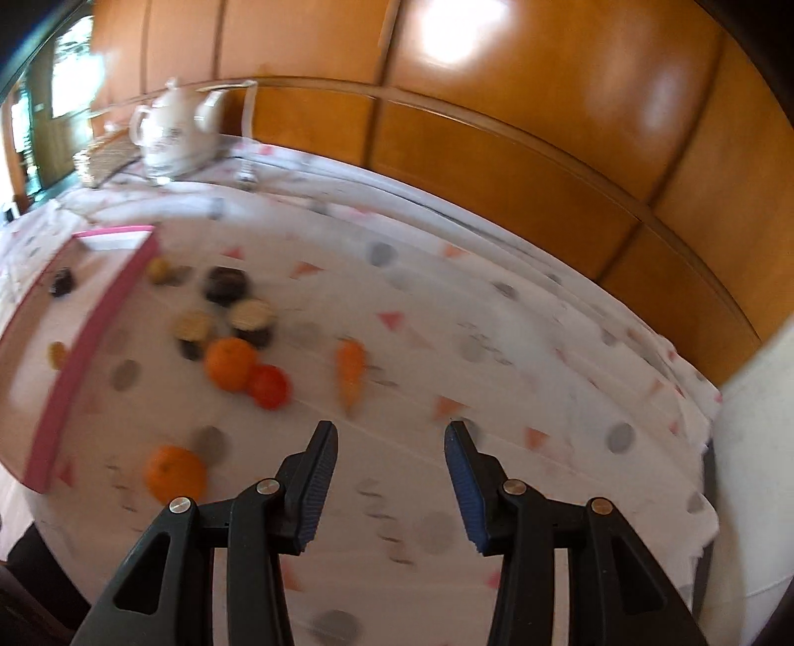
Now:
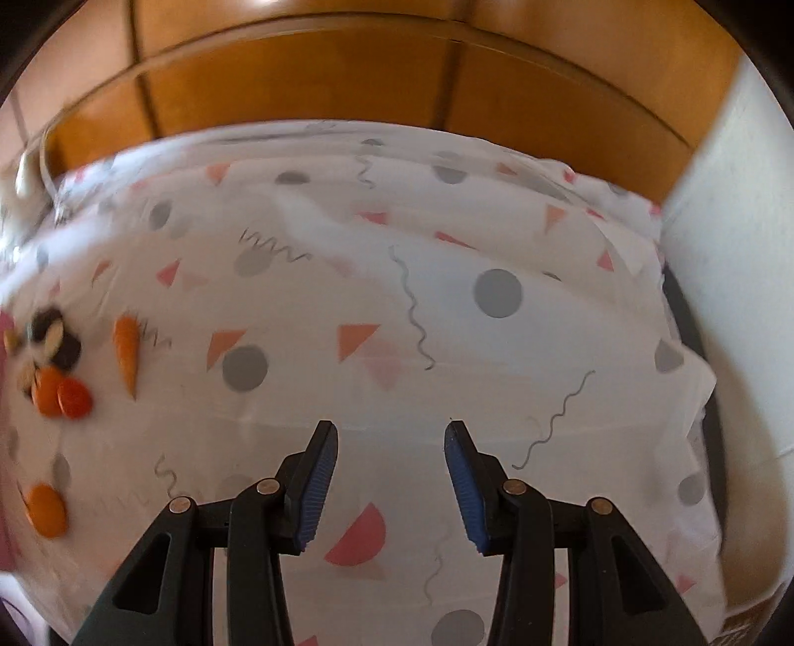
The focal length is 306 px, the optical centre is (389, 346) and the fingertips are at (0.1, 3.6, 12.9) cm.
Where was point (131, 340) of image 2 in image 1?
[358, 367]
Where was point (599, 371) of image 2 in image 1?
[654, 502]
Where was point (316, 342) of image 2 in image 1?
[511, 434]
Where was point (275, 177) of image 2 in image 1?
[493, 283]
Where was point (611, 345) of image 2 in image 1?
[667, 487]
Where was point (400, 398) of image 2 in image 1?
[554, 489]
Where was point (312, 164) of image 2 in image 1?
[522, 286]
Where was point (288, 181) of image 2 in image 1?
[503, 291]
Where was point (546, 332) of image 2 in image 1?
[636, 469]
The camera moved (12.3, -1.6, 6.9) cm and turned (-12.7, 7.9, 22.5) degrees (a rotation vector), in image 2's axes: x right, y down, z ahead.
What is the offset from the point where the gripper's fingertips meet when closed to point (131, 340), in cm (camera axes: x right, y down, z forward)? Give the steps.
Match in image 1: (358, 367)
Lens distortion: too large to triangulate
Estimated depth ≈ 15.5 cm
Right of the camera ≈ -17.9 cm
Down from the camera ≈ -0.4 cm
From the fingertips = (right, down, depth) - fingertips = (-17.9, -0.4, 15.5) - (0.1, 3.6, 12.9) = (-18.0, -4.0, 2.6) cm
If I closed now, would that point be between the fingertips? no
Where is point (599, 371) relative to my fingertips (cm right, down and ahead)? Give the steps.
Match in image 1: (654, 502)
Lens distortion: too large to triangulate
Estimated depth ≈ 17.0 cm
Right of the camera ≈ 14.1 cm
Down from the camera ≈ 1.7 cm
From the fingertips = (right, down, depth) - fingertips = (14.1, 1.7, 17.0) - (0.1, 3.6, 12.9) = (14.0, -1.9, 4.1) cm
If I closed now, would that point be between the fingertips? no
